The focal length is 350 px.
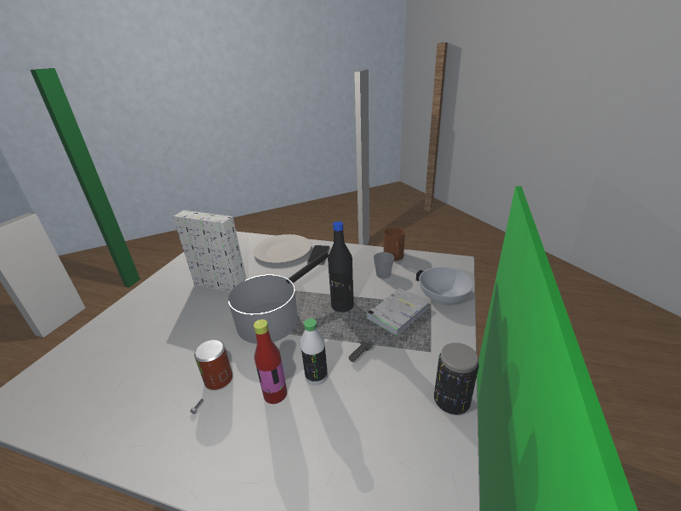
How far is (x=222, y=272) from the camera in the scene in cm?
123.5

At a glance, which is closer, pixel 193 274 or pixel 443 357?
pixel 443 357

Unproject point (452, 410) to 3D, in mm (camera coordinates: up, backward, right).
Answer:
(-355, -806, 256)

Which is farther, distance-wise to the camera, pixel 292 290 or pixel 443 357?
pixel 292 290

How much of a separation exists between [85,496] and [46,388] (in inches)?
36.95

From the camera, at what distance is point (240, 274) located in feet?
4.091

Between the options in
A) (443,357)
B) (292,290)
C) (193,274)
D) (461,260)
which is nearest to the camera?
(443,357)

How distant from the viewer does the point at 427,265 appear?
1.371m

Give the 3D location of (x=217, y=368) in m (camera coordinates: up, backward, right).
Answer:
(-0.280, -0.875, -0.305)

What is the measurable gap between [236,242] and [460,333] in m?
0.776

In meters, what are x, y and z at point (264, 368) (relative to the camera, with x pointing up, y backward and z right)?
(-0.256, -0.802, -0.173)

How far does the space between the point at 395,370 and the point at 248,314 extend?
43.1cm

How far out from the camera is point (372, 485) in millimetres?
695

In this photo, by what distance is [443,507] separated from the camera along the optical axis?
65.6 cm

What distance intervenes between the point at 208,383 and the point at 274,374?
0.201 meters

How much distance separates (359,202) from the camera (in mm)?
2933

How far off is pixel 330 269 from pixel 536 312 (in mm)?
561

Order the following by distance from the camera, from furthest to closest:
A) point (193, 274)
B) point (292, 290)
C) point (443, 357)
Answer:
point (193, 274), point (292, 290), point (443, 357)

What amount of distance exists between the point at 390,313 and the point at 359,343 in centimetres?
14.2

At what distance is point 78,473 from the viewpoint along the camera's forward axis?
752 millimetres

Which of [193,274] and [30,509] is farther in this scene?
[30,509]

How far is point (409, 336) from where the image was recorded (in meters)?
1.041

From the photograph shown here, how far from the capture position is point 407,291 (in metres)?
1.190
